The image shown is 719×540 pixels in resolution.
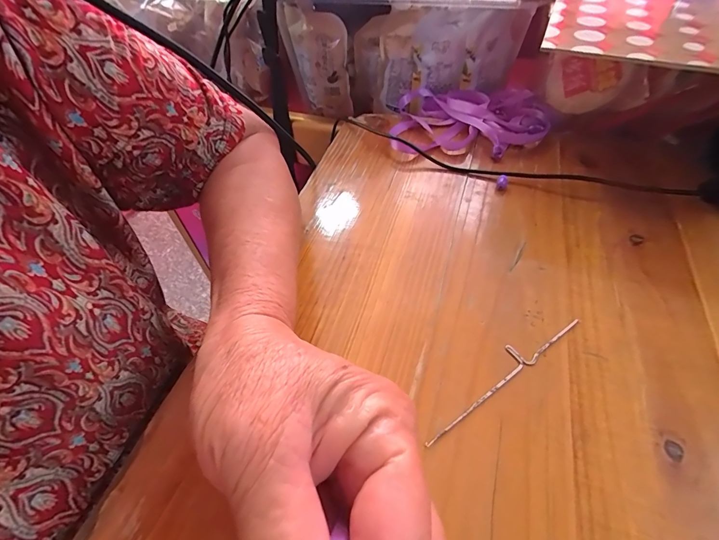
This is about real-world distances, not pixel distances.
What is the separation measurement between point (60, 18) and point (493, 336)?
279 mm

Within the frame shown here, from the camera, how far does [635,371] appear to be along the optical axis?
204 millimetres

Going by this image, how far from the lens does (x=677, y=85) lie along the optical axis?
0.327 meters

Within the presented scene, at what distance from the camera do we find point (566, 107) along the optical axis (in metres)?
0.389

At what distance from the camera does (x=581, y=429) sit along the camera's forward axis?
188 millimetres

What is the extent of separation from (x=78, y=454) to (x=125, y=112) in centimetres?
19.8

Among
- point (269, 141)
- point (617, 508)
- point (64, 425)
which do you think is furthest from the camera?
point (269, 141)

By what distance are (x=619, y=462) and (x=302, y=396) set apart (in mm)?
169

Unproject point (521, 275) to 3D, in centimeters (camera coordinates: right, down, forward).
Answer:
(11.4, 0.4, 25.4)

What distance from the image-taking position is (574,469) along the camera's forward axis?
0.176 m

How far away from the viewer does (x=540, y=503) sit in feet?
0.552

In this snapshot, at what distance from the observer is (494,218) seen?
0.956ft

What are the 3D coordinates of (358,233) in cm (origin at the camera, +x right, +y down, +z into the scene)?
(-0.1, -2.9, 28.9)

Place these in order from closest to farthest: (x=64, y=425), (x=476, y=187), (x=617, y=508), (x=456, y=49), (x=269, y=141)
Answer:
1. (x=617, y=508)
2. (x=64, y=425)
3. (x=269, y=141)
4. (x=476, y=187)
5. (x=456, y=49)

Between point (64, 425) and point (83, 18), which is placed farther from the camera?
point (64, 425)

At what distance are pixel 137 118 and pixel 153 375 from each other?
6.62 inches

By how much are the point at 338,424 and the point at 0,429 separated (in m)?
0.180

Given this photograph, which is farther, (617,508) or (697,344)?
(697,344)

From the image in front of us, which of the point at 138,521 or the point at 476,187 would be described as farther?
the point at 476,187

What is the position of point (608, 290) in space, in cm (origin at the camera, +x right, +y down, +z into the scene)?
(16.8, 1.3, 24.2)

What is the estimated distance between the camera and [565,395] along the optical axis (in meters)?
0.198

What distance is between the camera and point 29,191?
0.167 metres

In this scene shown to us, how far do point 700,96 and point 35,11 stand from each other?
1.625ft
